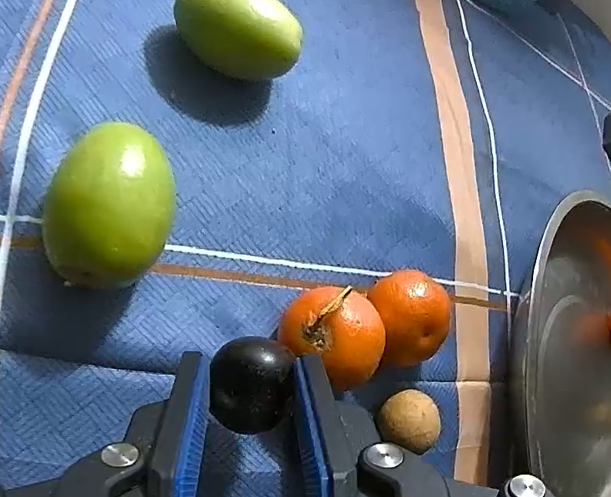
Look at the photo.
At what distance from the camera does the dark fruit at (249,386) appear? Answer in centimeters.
Somewhere near 11.5 centimeters.
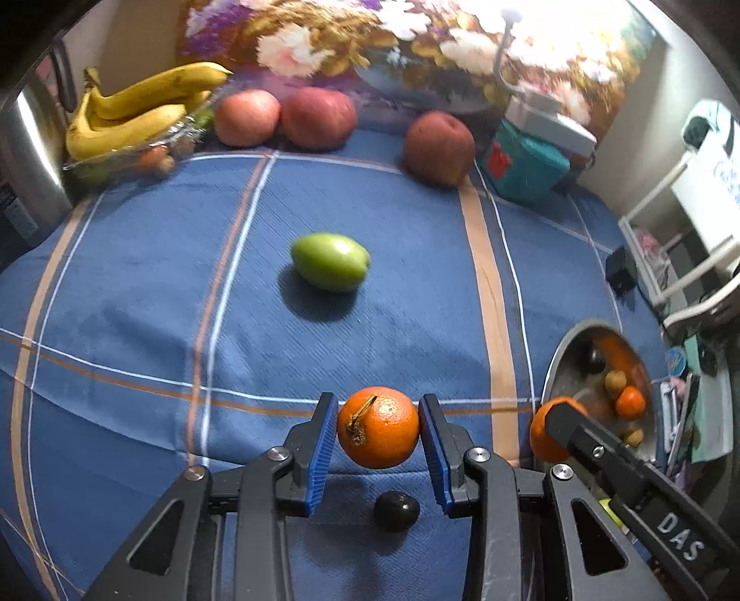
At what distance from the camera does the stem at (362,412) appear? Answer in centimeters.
Somewhere near 10.4 centimeters.
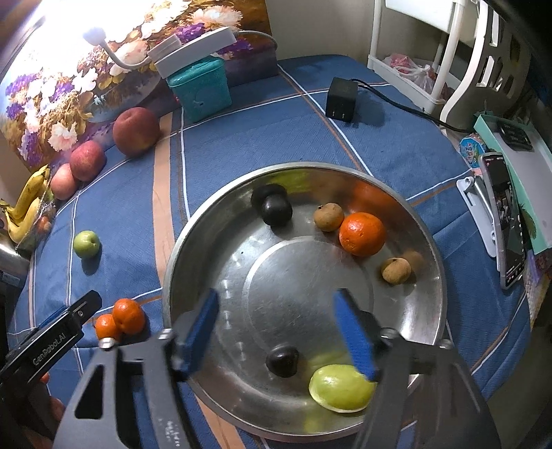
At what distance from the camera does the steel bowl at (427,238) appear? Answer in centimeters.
Somewhere near 14.3 centimeters.
